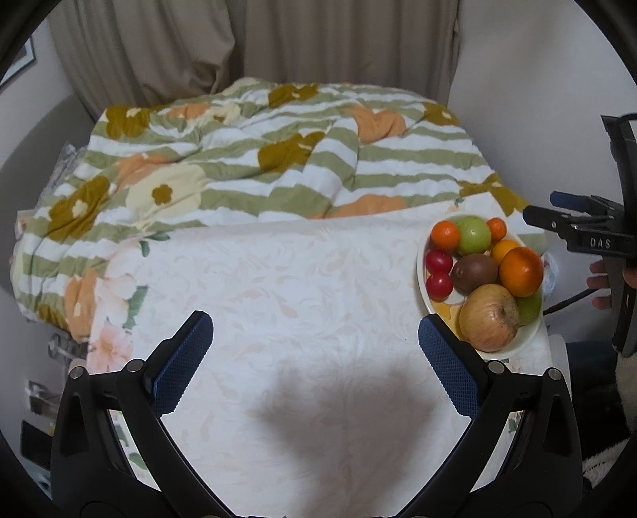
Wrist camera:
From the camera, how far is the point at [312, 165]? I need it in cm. About 55.0 centimeters.
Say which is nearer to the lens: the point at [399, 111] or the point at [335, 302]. The point at [335, 302].
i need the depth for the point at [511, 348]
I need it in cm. About 19.2 centimeters.
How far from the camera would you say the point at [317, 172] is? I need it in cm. About 54.0 centimeters.
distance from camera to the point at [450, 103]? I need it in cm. About 100.6 centimeters.
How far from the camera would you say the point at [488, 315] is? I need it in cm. About 18.2 centimeters.
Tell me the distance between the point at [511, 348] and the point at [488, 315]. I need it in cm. About 7.7 centimeters.
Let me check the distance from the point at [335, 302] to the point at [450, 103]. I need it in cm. About 129.9 centimeters.
